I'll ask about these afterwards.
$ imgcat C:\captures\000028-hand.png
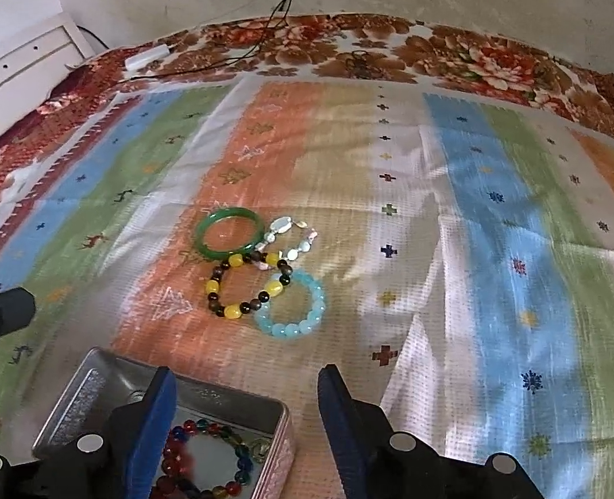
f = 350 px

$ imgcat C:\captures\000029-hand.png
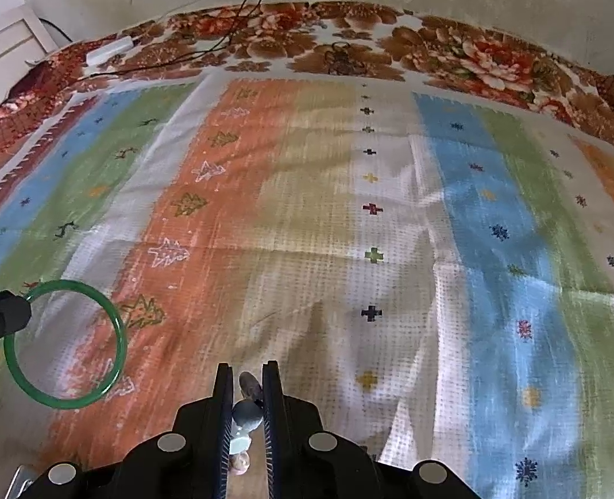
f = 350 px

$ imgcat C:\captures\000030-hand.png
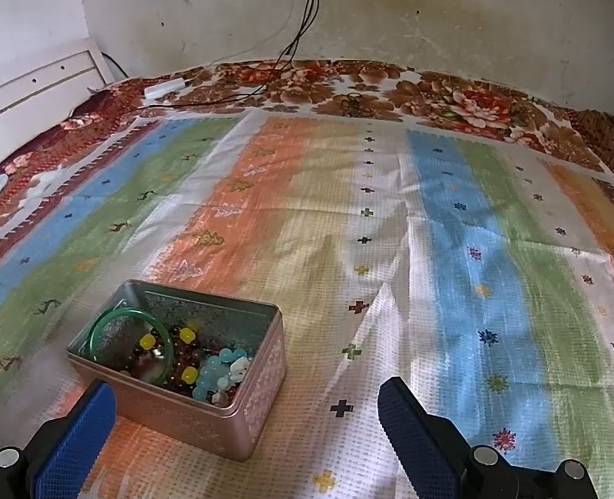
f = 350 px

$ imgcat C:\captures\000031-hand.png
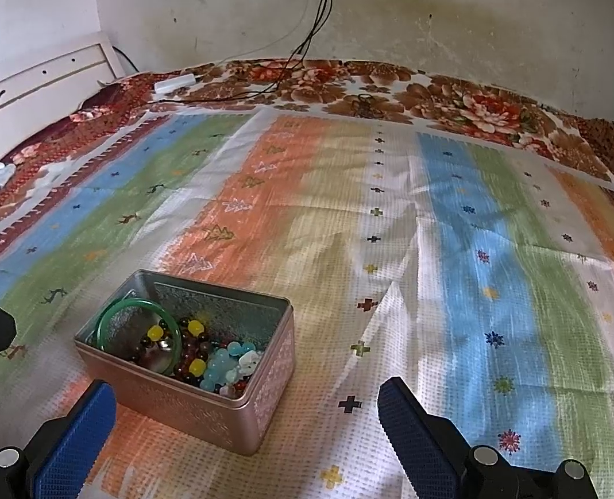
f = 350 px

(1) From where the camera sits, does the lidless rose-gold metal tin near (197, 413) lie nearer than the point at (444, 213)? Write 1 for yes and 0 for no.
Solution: 1
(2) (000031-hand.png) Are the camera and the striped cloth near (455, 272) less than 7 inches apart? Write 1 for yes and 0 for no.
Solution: 0
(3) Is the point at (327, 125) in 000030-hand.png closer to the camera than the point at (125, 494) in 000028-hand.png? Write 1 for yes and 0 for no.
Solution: 0
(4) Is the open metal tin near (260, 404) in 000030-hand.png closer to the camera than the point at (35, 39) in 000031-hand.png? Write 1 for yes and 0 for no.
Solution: 1
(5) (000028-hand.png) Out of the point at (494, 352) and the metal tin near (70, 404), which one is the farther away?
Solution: the point at (494, 352)
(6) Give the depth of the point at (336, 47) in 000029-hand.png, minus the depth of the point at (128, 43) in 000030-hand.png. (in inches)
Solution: -16.4 inches
